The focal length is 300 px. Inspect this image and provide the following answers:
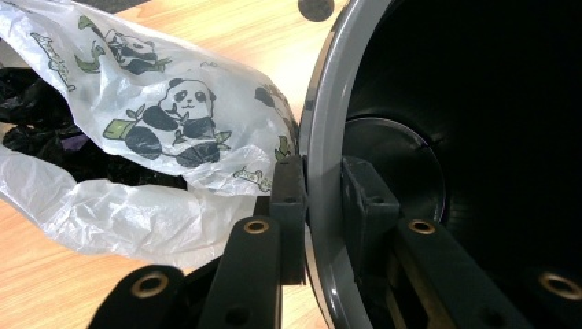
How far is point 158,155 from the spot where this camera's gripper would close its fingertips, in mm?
115

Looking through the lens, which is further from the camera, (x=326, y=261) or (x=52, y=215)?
(x=52, y=215)

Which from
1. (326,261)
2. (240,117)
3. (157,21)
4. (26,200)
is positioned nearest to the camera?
(326,261)

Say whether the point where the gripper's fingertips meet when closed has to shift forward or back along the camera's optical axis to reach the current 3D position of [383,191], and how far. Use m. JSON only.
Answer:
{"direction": "back", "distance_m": 0.034}

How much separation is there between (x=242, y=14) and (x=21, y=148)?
0.288 m

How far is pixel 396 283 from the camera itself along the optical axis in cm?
7.3

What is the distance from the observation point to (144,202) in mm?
193

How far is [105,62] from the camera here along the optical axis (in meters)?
0.205

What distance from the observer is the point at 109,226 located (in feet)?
0.580

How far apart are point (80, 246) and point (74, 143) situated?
0.100 meters

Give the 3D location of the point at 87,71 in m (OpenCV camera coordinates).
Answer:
(-0.135, -0.062, 0.195)

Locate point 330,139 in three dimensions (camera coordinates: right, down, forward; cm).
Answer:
(1.2, -0.8, 9.3)

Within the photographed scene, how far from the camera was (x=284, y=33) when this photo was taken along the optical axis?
15.55 inches

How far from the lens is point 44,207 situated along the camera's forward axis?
16.1 cm

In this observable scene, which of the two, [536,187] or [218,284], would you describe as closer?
[218,284]

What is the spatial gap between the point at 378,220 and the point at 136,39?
0.934 ft

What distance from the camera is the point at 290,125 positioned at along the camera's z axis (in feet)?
0.811

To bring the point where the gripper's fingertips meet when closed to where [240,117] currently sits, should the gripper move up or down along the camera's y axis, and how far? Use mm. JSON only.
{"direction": "up", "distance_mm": 43}

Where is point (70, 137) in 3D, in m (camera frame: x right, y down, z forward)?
(-0.171, -0.022, 0.229)

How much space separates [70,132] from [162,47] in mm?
107

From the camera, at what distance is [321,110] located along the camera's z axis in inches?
3.67

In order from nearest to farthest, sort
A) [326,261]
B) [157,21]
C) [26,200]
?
[326,261] → [26,200] → [157,21]

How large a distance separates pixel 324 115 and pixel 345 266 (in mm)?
48

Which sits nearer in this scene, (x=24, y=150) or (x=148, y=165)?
(x=148, y=165)

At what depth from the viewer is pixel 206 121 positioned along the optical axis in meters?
0.200

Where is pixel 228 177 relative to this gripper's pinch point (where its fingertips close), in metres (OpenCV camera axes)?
(-0.050, 0.000, 0.075)

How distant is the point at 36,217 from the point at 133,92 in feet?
0.316
